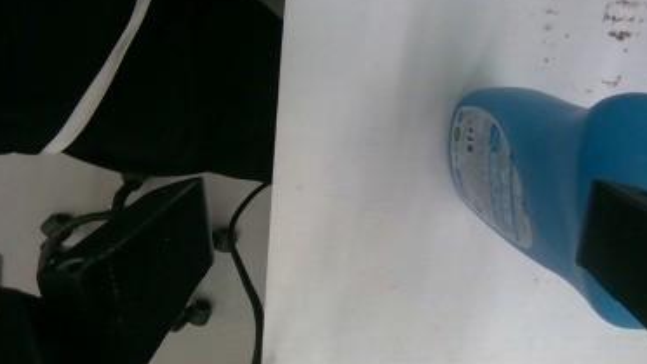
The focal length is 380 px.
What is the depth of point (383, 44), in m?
0.260
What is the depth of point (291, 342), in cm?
30.3
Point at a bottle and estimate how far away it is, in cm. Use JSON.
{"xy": [564, 176], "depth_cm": 13.2}
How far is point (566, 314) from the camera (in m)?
0.316
